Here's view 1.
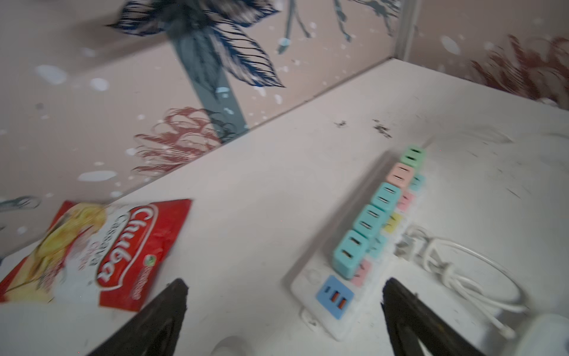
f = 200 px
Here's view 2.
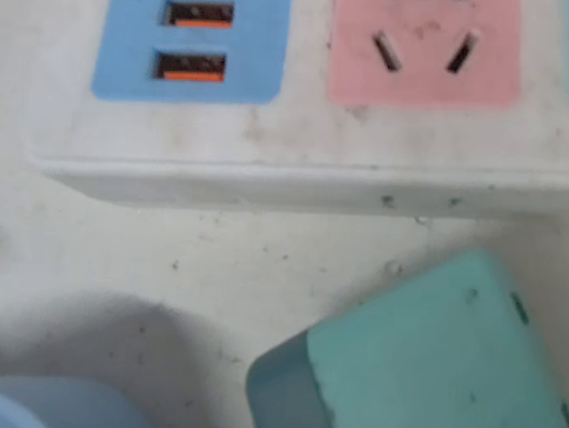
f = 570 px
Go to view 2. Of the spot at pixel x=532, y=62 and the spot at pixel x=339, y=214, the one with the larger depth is the spot at pixel x=339, y=214.
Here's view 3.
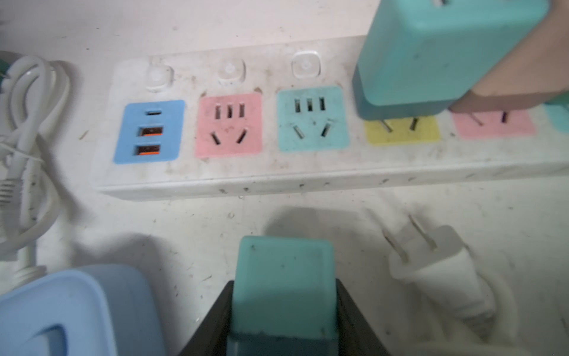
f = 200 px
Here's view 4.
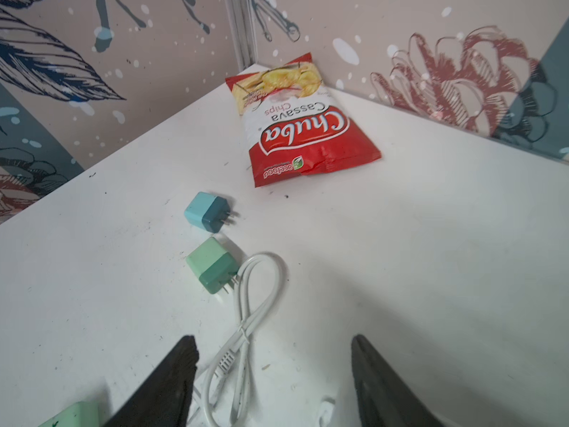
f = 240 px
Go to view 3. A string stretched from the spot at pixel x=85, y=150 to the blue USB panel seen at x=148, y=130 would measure 7 centimeters.
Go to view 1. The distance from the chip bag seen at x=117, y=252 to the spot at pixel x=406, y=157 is 47 centimeters.
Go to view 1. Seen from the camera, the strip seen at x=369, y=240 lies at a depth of 23 centimeters.
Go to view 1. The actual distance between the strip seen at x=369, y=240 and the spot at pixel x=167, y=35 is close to 49 centimeters.
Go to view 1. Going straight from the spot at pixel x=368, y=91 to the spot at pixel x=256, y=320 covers 57 centimeters.
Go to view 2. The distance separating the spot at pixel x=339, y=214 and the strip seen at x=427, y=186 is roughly 3 centimeters.
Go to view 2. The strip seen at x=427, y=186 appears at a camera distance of 9 centimeters.
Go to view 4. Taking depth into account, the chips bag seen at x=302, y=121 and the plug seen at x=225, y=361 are 30 centimeters apart.
